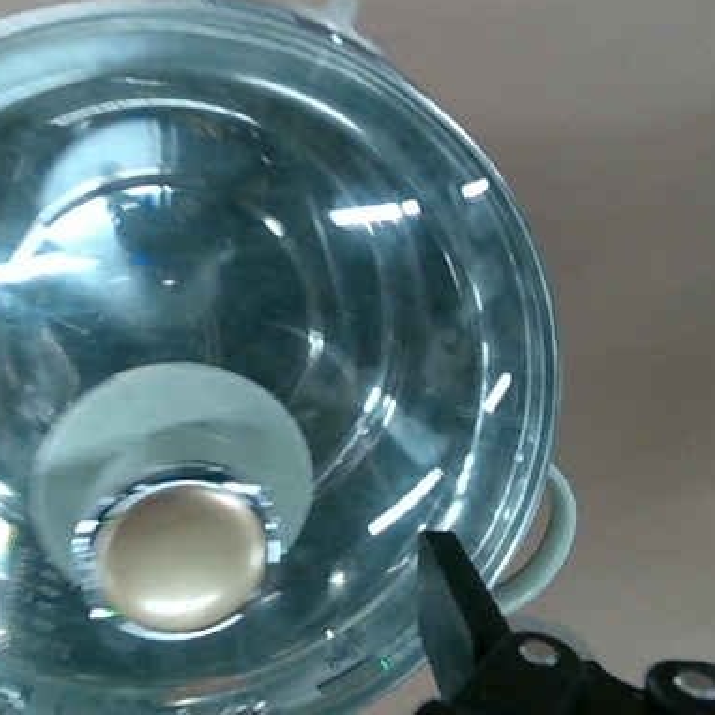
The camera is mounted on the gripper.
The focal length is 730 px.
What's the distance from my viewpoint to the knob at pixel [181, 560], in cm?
16.3 centimetres.
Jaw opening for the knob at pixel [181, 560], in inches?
1.6 inches.
